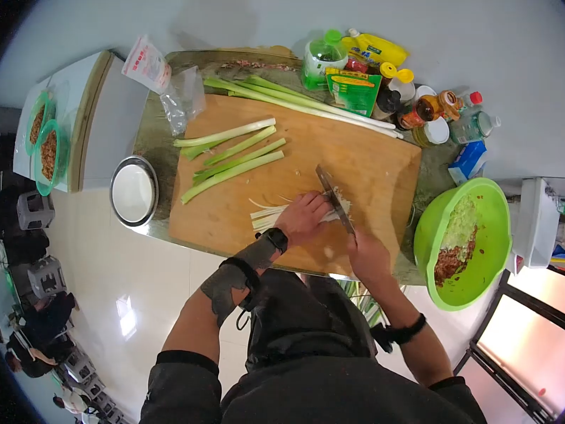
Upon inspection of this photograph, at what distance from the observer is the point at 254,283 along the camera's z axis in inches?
15.32

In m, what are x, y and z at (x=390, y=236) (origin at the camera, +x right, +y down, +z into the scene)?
(0.296, 0.068, 0.545)

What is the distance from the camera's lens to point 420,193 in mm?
544

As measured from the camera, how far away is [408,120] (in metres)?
0.452

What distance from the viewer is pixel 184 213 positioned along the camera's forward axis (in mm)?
549

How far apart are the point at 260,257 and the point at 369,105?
0.427 meters

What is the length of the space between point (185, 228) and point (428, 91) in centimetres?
76.4

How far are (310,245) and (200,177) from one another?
1.089ft

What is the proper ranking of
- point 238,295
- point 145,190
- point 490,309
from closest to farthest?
1. point 238,295
2. point 145,190
3. point 490,309

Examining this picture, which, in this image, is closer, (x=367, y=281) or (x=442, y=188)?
(x=367, y=281)

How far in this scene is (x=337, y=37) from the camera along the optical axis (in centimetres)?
31.1

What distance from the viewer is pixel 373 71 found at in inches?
17.14

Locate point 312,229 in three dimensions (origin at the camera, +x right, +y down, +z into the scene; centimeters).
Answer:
(6.7, 4.0, 48.0)

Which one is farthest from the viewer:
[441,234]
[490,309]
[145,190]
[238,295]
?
[490,309]

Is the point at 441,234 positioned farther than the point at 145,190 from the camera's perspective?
No

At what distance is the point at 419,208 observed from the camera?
55.0cm

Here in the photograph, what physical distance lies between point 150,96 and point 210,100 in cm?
25.5

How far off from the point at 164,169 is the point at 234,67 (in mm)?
352

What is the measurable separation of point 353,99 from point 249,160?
0.296m

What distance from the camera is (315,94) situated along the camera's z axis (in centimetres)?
52.6

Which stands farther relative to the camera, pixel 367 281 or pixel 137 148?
pixel 137 148

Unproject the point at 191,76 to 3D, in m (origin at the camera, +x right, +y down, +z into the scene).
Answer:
(-0.277, -0.394, 0.513)

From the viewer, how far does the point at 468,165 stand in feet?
1.512
